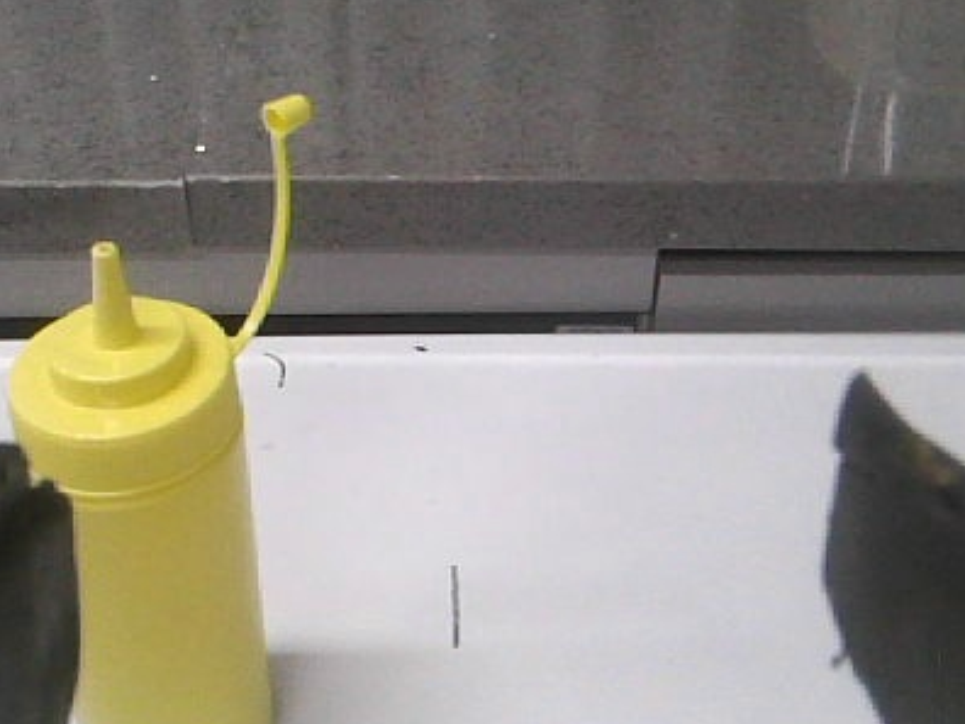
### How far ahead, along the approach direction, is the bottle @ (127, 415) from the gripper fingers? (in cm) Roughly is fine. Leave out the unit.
17

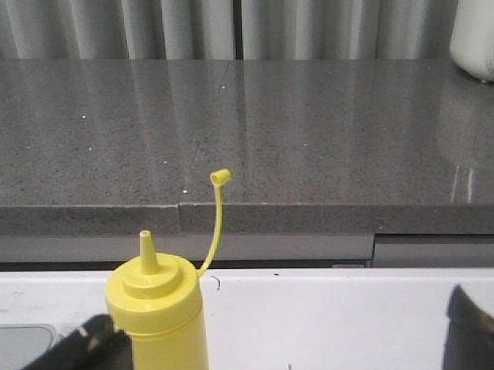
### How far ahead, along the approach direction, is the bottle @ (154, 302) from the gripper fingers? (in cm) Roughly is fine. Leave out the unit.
17

